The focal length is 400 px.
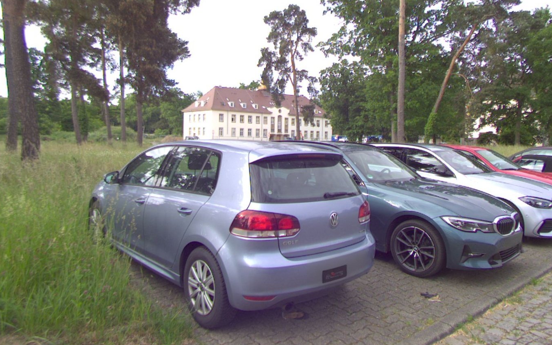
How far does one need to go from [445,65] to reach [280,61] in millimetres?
23512

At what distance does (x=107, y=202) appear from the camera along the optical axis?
4972 mm

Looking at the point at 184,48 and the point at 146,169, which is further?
the point at 184,48

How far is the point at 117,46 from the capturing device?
387 inches

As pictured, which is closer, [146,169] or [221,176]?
[221,176]

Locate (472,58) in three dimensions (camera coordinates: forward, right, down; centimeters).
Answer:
(4865, 2384, -1334)

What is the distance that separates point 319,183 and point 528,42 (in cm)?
6612

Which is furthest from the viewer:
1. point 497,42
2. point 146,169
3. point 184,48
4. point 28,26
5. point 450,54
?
point 450,54

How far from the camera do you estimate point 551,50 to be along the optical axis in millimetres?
60742

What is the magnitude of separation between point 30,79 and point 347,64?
233ft

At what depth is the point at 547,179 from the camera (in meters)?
7.21

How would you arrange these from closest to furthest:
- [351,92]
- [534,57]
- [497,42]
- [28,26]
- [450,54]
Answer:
1. [28,26]
2. [497,42]
3. [450,54]
4. [534,57]
5. [351,92]

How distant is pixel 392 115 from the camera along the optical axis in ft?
172

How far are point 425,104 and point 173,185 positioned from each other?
5214cm

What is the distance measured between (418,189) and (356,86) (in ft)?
250

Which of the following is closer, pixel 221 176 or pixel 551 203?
pixel 221 176

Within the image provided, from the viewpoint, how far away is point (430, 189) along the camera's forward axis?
492 cm

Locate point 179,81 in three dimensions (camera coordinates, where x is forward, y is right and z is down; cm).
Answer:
(5076, -1240, -1122)

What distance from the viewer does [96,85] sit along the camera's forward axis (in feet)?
31.9

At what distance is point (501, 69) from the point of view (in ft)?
153

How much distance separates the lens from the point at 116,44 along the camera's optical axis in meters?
9.90

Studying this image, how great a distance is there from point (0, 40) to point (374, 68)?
143 ft

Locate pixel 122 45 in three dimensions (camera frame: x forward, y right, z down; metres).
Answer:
(9.86, -3.85, -3.07)
